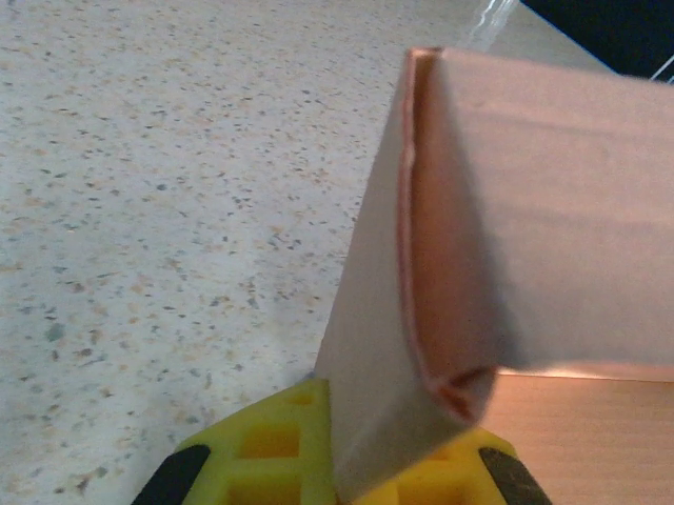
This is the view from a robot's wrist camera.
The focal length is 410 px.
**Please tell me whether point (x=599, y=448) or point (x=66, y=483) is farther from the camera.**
point (x=599, y=448)

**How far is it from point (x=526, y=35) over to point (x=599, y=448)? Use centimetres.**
around 50.0 cm

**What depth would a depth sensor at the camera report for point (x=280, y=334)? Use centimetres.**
around 13.1 cm

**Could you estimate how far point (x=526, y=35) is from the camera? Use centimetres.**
around 48.4 cm

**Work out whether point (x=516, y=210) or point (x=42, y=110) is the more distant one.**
point (x=42, y=110)

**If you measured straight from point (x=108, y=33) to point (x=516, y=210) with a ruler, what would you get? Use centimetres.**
around 22.7 cm

